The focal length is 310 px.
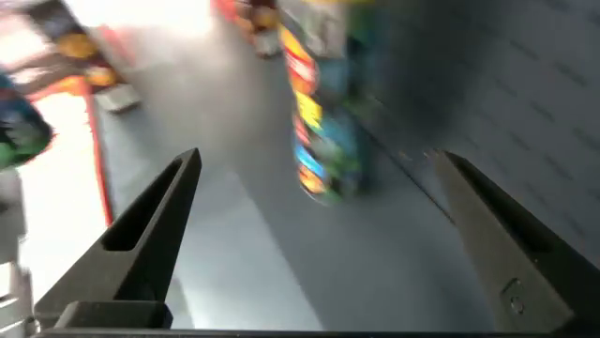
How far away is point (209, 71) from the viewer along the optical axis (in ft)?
1.528

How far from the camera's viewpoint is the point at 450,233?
0.296 meters

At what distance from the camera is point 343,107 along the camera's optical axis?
0.223 metres

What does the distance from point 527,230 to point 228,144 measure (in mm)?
342

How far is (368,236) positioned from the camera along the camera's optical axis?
0.999ft

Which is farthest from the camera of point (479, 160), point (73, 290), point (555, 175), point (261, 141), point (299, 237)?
point (261, 141)

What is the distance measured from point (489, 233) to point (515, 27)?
0.496 feet

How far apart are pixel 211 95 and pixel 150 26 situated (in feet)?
0.818

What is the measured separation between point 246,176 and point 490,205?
11.53 inches

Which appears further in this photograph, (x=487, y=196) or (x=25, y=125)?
(x=25, y=125)

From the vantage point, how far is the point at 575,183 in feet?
0.608

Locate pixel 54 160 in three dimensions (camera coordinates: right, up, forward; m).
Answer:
(-0.313, 0.010, 0.391)

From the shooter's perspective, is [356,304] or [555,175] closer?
[555,175]

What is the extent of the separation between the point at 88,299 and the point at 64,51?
36.6cm

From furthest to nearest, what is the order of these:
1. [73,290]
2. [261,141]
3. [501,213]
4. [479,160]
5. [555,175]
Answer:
1. [261,141]
2. [479,160]
3. [555,175]
4. [501,213]
5. [73,290]

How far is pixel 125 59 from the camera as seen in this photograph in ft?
1.680

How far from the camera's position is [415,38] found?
0.249m

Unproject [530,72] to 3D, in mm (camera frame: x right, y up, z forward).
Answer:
(138, 57, 181)

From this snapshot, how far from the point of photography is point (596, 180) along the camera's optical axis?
0.569 ft

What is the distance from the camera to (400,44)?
26.8 cm

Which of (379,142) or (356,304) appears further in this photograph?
(379,142)

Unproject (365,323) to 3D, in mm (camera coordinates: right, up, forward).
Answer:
(57, -133, 261)

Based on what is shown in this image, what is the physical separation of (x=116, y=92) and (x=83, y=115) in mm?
80
